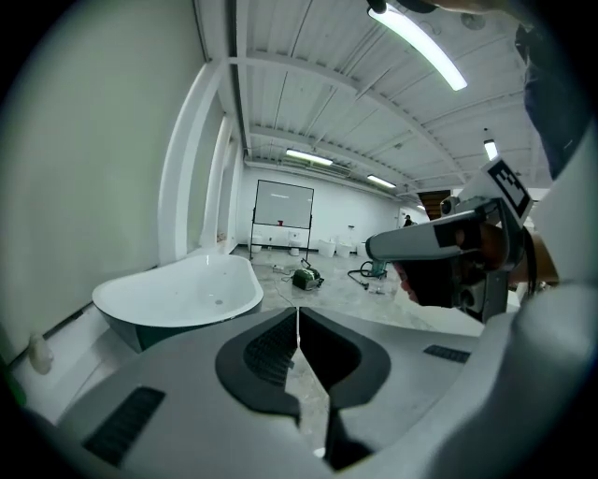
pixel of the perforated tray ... Not in view.
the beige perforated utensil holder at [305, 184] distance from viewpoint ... No beige perforated utensil holder in view.
